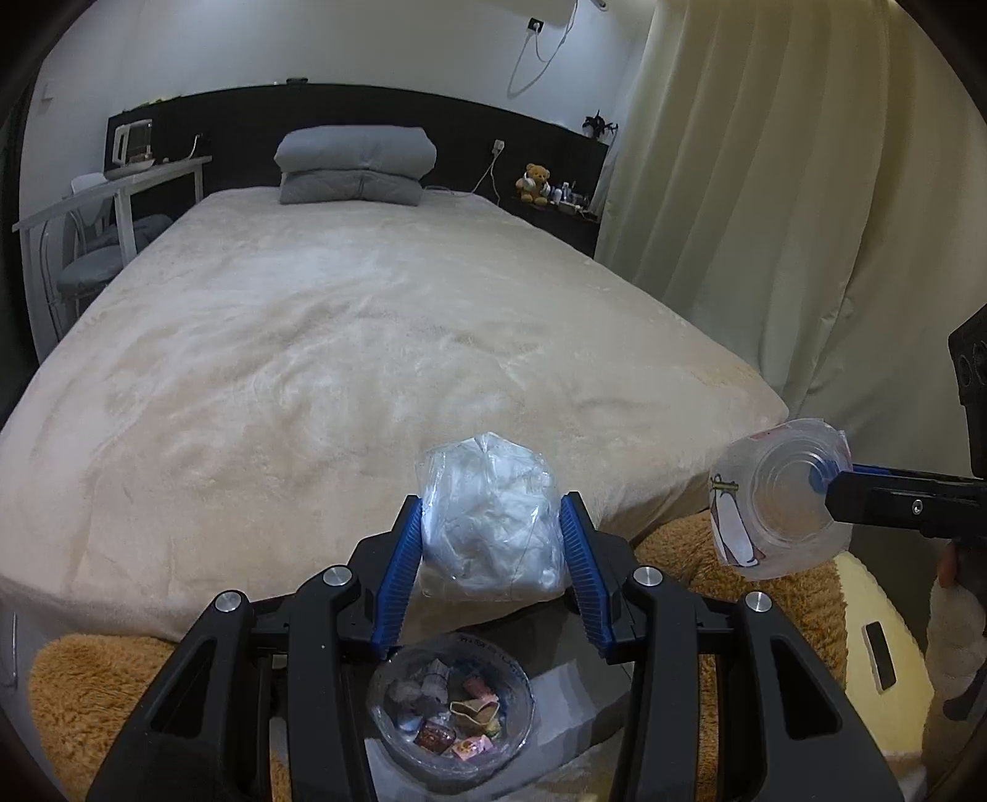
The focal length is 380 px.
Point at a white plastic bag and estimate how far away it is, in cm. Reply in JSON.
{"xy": [491, 535], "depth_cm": 10.0}
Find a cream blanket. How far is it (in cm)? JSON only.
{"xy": [238, 416], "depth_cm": 31.7}
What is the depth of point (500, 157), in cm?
184.7
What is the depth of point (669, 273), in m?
1.70
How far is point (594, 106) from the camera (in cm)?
185.0
